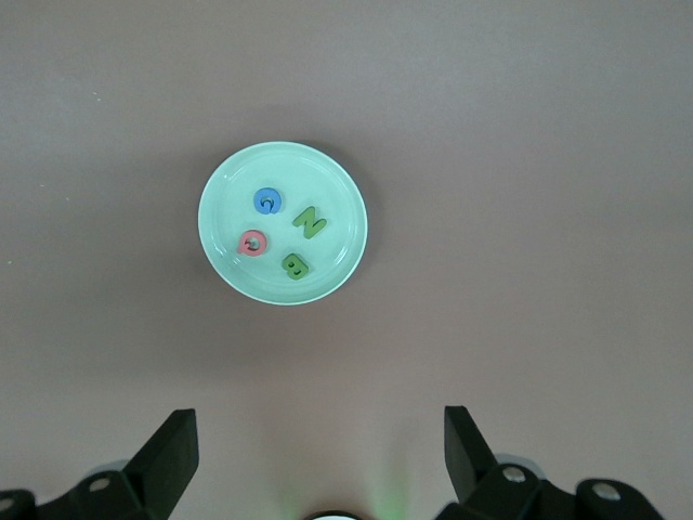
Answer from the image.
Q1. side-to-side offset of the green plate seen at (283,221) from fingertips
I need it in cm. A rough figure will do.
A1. Just about 7 cm left.

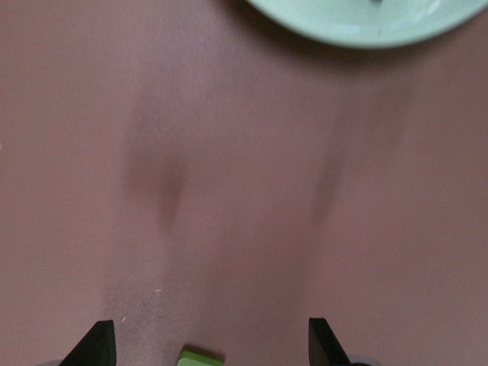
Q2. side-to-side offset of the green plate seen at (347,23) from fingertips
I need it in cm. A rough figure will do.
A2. Just about 7 cm right.

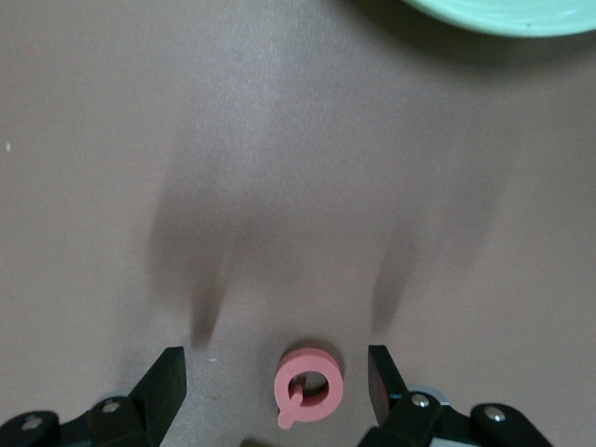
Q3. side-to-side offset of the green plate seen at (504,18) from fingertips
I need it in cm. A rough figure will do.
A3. Just about 9 cm right.

